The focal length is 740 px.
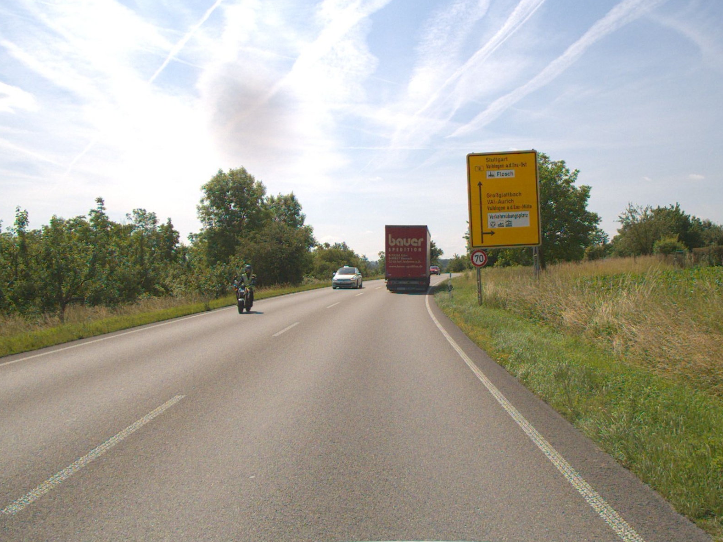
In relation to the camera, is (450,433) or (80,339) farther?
(80,339)

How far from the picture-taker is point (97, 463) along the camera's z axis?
5.88 meters

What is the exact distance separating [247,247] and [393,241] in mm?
18279

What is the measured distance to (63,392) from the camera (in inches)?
363

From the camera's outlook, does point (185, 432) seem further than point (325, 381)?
No

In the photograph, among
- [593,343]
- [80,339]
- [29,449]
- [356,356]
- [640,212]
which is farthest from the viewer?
[640,212]

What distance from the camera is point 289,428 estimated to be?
7.15 meters

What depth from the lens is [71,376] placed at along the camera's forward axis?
35.0ft

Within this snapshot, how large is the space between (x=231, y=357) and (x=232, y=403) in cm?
427

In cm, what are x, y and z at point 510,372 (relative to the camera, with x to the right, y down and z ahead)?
(221, 144, 1096)

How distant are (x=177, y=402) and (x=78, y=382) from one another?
7.76ft

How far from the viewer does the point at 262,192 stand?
70.3 meters

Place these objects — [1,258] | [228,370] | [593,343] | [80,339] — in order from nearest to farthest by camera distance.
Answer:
[228,370], [593,343], [80,339], [1,258]

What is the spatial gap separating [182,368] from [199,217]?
2385 inches

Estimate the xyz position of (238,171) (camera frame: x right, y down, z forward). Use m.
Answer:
(-11.62, -8.96, 70.30)

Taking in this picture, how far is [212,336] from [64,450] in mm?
10254

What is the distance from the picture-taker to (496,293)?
90.4 ft

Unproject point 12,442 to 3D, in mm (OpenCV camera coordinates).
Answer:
(-3050, 1429, 6582)

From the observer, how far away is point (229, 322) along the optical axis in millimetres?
20854

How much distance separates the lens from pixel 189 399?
8.68 metres

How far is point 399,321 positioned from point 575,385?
38.8 feet

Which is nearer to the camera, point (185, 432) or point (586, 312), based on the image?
point (185, 432)

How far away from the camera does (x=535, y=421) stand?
7.52 m
